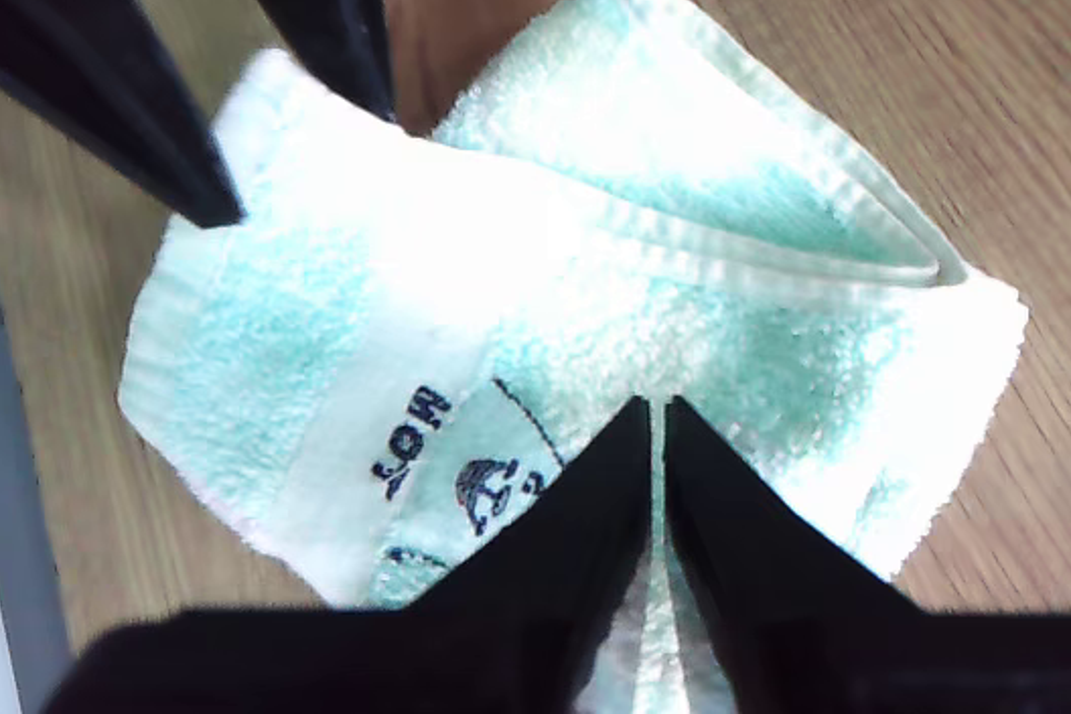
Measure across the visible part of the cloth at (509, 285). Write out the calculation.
Physical span ≈ 14.7 cm
Edges: (137, 309), (961, 258)
Apparent span = √((961 − 137)² + (309 − 258)²) = 826 px
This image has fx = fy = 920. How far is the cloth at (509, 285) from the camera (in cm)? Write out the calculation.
Distance from the camera = focal length × physical span / apparent span = 920 × 14.7 / 826 = 16.4 cm
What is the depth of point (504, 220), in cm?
16.7
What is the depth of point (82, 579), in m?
0.203
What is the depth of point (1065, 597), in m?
0.171
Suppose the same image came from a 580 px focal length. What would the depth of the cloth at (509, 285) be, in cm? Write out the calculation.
Distance from the camera = focal length × physical span / apparent span = 580 × 14.7 / 826 = 10.3 cm
